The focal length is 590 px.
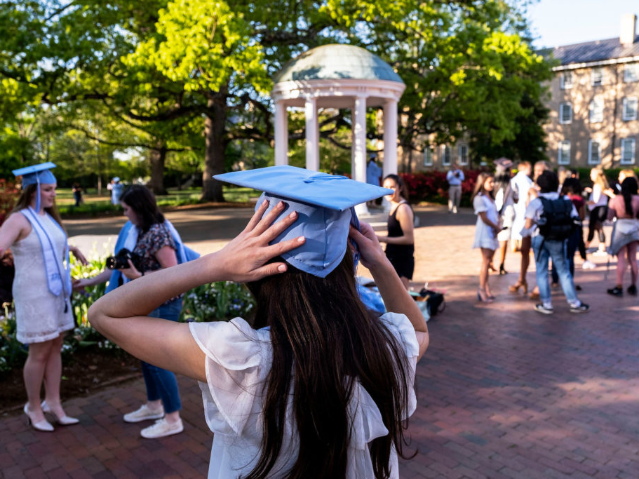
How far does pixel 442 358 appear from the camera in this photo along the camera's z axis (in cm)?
615

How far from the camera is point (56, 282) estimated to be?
435 centimetres

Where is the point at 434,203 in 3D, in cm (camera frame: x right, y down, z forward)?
(521, -162, 2694)

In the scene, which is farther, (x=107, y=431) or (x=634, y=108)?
(x=634, y=108)

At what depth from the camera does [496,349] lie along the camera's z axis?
6433mm

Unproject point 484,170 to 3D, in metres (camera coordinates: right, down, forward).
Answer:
(3.42, -1.44, 12.39)

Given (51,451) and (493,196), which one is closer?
(51,451)

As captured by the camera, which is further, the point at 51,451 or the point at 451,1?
the point at 451,1

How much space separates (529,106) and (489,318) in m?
35.5

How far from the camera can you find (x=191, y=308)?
6.91 metres

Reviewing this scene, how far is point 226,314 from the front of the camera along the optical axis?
7008 mm

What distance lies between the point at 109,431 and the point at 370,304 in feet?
9.16

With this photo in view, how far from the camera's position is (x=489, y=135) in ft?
89.0

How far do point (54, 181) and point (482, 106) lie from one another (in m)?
20.7

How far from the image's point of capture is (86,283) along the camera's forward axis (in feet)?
14.2

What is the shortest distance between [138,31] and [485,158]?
27551 mm

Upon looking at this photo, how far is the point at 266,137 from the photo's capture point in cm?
2527

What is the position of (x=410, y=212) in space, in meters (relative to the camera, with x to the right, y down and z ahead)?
(0.96, -0.29, 6.29)

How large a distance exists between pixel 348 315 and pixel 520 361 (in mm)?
4960

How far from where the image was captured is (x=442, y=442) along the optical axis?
4.29m

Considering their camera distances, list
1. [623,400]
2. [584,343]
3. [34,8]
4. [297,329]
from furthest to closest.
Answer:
[34,8]
[584,343]
[623,400]
[297,329]

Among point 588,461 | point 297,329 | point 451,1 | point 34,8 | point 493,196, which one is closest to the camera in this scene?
point 297,329

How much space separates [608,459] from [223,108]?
21.5 metres
